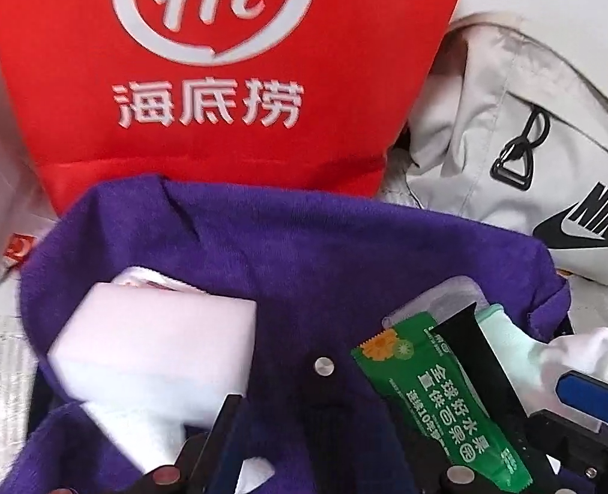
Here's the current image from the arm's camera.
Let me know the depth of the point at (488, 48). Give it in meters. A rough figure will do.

From the viewpoint of this photo, the point at (488, 48) is 0.21 m away.

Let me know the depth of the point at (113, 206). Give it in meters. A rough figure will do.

From the viewpoint of this photo, the point at (113, 206) is 0.20 m away.

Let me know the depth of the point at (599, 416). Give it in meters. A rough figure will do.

From the viewpoint of this photo, the point at (599, 416) is 0.13 m away.

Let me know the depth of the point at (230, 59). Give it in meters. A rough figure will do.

From the viewpoint of this photo, the point at (230, 59) is 0.16 m away.

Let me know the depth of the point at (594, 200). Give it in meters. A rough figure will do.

From the viewpoint of this photo, the point at (594, 200) is 0.23 m away.

